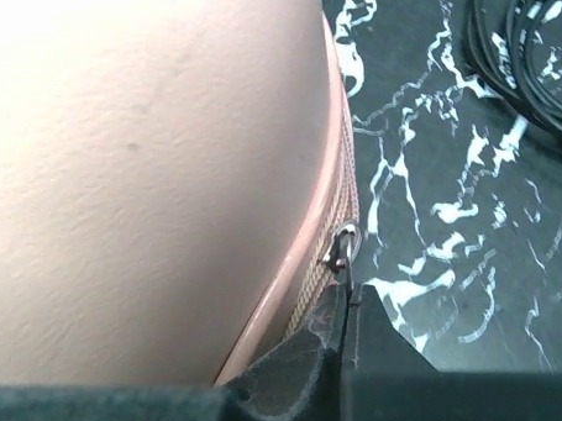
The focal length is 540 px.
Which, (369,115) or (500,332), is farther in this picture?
(369,115)

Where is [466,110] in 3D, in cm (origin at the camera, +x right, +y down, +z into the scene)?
(10.1, -5.5, 28.1)

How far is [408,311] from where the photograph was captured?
250 mm

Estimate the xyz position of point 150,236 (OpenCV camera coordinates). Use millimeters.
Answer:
(-22, 5, 97)

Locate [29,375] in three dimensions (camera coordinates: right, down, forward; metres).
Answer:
(-0.040, 0.027, 0.094)

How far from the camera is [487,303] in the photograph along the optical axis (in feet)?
0.81

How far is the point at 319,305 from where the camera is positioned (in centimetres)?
12.4

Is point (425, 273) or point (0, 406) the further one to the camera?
point (425, 273)

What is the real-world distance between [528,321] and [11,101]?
23.2cm

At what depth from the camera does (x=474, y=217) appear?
26.1 cm

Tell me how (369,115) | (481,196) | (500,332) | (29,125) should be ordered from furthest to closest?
(369,115)
(481,196)
(500,332)
(29,125)

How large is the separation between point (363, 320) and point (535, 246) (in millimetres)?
181

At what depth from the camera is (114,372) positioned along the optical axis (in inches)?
3.99

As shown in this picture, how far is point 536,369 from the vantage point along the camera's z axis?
23.4 centimetres

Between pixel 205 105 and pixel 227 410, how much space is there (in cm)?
6.9

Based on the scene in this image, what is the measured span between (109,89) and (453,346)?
20.4cm

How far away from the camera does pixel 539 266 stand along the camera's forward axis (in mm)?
249

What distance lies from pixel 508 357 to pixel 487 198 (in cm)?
8.1

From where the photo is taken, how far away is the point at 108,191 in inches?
3.62

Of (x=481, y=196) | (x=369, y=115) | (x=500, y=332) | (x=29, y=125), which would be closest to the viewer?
(x=29, y=125)

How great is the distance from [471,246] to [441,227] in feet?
0.06

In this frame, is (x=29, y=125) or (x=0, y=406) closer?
(x=0, y=406)

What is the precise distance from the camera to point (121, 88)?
0.297 ft
